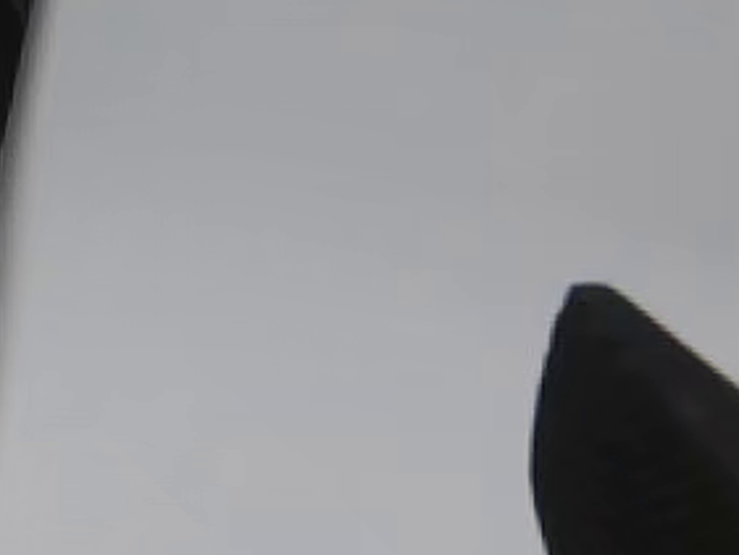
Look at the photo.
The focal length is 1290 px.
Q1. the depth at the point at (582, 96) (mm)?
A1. 471 mm.

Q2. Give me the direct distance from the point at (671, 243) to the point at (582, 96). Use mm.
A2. 65 mm.

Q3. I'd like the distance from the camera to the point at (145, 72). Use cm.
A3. 45 cm.

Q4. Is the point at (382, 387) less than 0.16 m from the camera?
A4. No.

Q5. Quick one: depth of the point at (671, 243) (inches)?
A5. 17 in.

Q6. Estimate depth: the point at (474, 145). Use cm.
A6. 45 cm.

